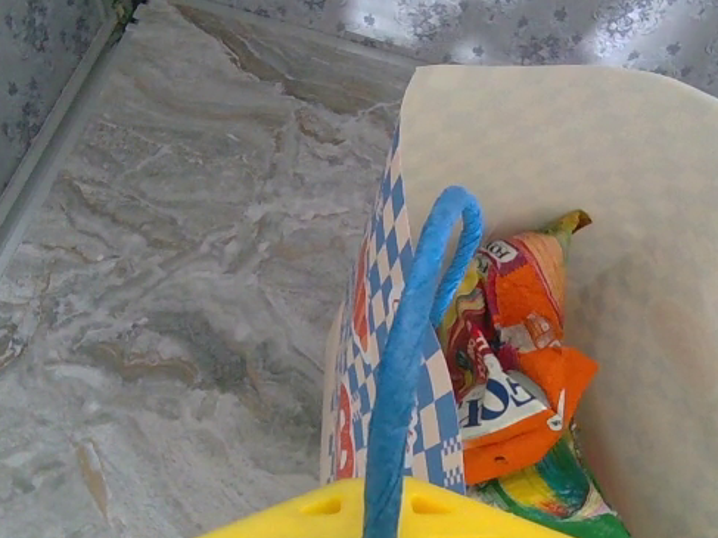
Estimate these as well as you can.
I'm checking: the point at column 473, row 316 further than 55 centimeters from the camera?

No

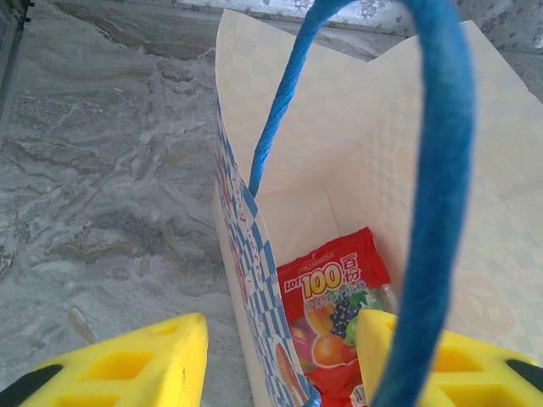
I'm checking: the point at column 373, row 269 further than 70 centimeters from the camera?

No

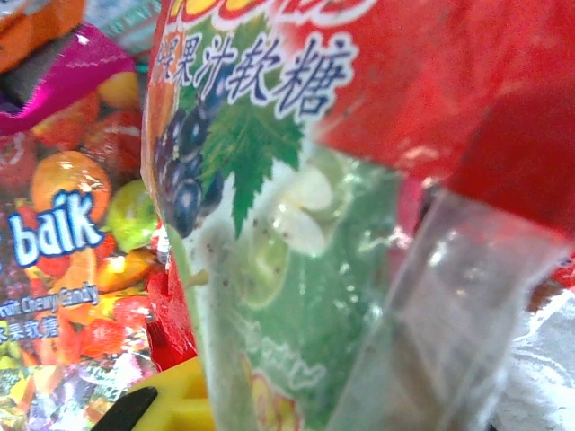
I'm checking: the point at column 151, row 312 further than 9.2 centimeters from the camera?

Yes

